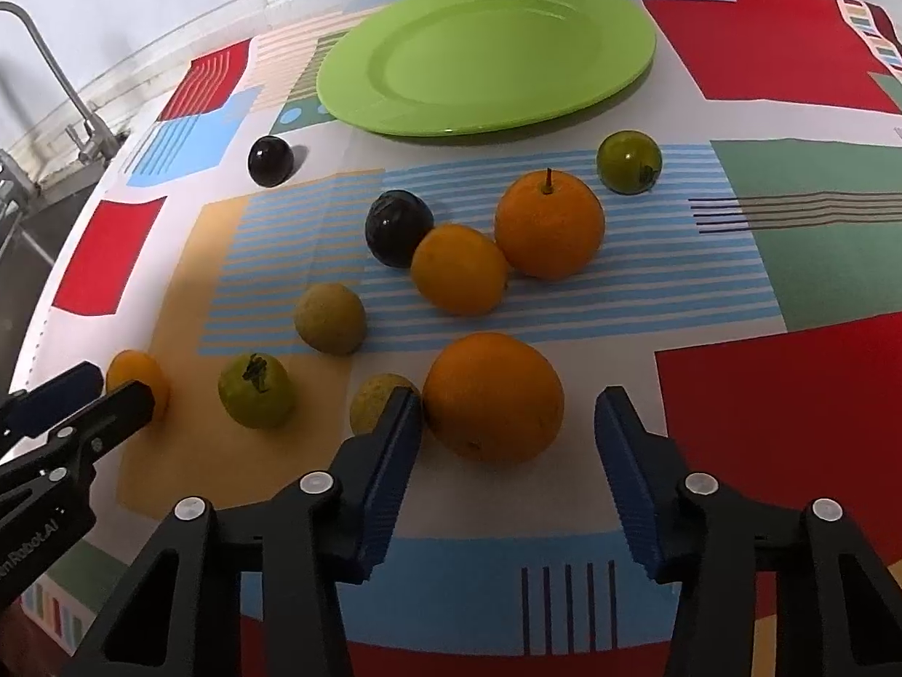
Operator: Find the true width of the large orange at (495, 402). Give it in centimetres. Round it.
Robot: 4
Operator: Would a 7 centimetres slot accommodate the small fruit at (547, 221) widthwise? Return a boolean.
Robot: True
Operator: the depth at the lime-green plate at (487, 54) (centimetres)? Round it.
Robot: 27
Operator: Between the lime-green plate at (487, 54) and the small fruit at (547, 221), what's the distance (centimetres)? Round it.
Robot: 17
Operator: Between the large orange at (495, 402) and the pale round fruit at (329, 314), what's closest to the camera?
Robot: large orange
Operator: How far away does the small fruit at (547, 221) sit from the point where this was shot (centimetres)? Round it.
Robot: 15
